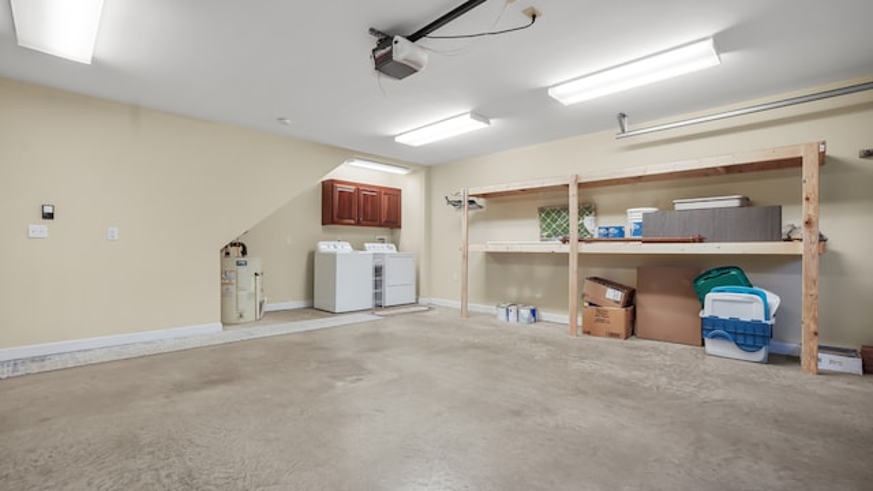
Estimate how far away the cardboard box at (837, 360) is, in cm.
328.7
